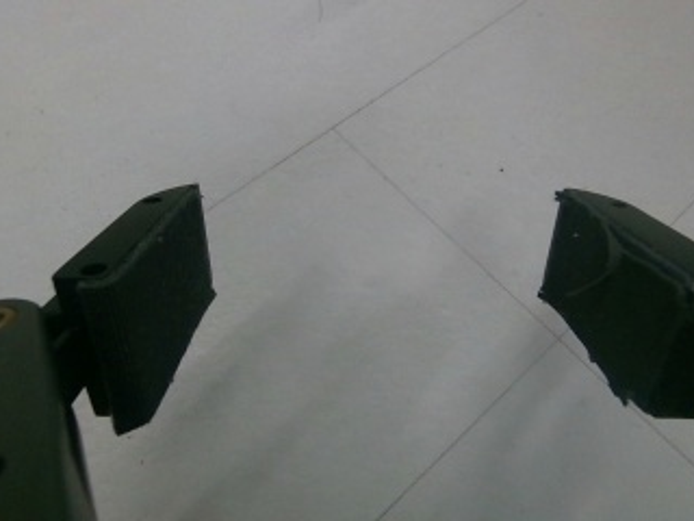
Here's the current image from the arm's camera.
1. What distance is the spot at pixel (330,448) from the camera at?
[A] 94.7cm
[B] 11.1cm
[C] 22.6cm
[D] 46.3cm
[B]
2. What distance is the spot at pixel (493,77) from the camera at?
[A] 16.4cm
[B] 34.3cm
[A]
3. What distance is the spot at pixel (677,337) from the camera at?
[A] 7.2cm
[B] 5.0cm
[A]
